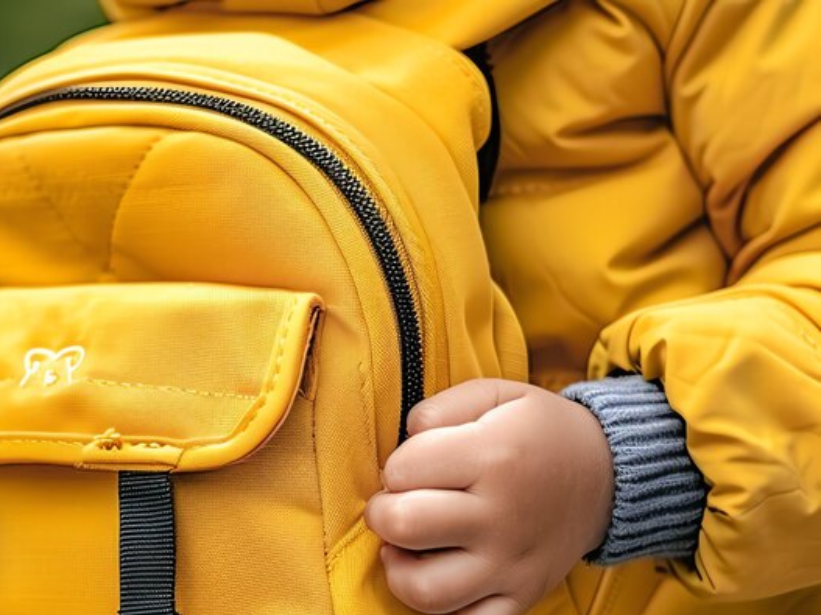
Please tell me the depth of the backpack front pocket at (111, 527) as seen from the camera. Measure in cm. Leave out the unit.
70.6
How far away does the black zipper at (278, 133) sit from the point where this was shot in cm? Leave out the unit.
69.1
What's the depth to the front pocket flap at (89, 374) in cm? Leave out the unit.
70.5
How far away does the point at (589, 25) sit from the point where this was shot in cm? Leave out the unit.
72.6
How far from the camera would you say the gray ribbed cuff at (645, 470) is in cm? Leave out the unit.
68.9
